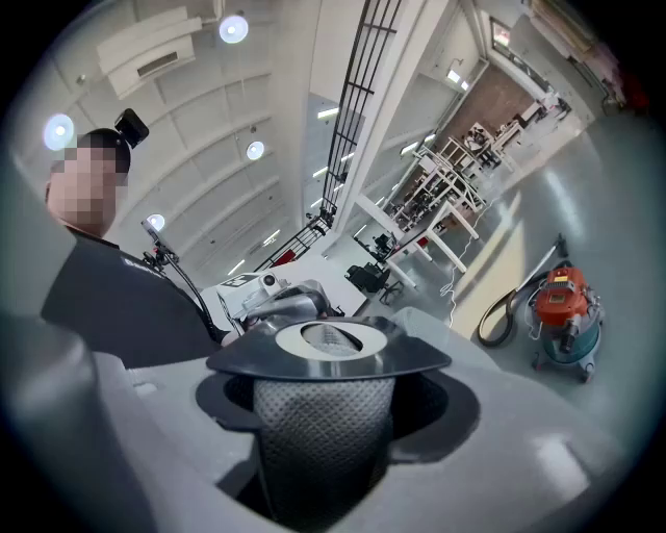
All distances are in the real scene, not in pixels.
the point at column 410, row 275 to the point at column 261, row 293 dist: 3.69 meters
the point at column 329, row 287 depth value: 4.46 meters
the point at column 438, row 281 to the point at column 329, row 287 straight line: 2.91 meters
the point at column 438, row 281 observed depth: 2.13 meters
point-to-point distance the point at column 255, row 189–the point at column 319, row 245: 3.50 meters
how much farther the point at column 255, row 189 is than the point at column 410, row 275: 2.19 meters
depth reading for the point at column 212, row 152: 3.41 meters
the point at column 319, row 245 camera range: 6.45 meters
